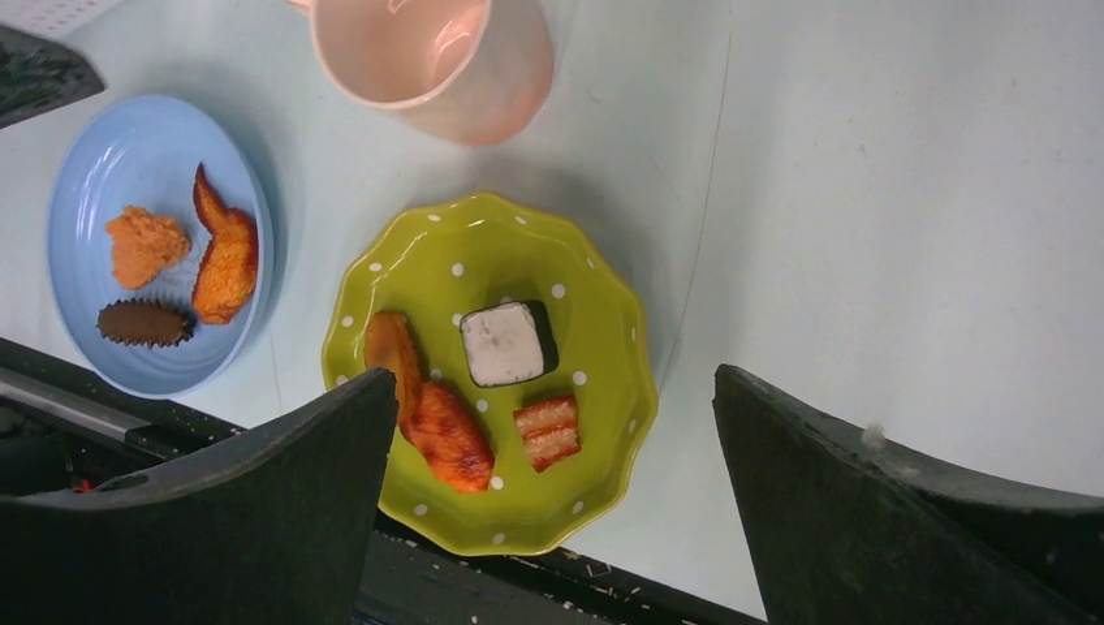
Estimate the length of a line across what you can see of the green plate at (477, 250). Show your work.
Physical span ≈ 18.9 cm
Edge pixels: (422, 208), (568, 536)
Apparent span = √((568 − 422)² + (536 − 208)²) = 359 px
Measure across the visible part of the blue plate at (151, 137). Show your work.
Physical span ≈ 19.7 cm
Edge pixels: (160, 95), (160, 397)
Apparent span = 397 − 95 = 302 px
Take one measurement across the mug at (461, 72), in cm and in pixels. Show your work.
Physical span ≈ 10.8 cm
Edge pixels: (327, 72), (551, 72)
Apparent span = 551 − 327 = 224 px
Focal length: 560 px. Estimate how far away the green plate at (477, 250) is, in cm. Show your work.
Distance = focal length × physical span ÷ apparent span = 560 × 18.9 ÷ 359 = 29.5 cm
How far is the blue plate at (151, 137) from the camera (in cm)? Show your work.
Distance = focal length × physical span ÷ apparent span = 560 × 19.7 ÷ 302 = 36.5 cm
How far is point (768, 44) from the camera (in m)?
0.266
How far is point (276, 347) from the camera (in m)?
0.369
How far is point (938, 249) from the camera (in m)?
0.247
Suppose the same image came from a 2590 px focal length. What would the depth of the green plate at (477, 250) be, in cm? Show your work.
Distance = focal length × physical span ÷ apparent span = 2590 × 18.9 ÷ 359 = 136.4 cm
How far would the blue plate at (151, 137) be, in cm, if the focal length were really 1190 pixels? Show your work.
Distance = focal length × physical span ÷ apparent span = 1190 × 19.7 ÷ 302 = 77.6 cm
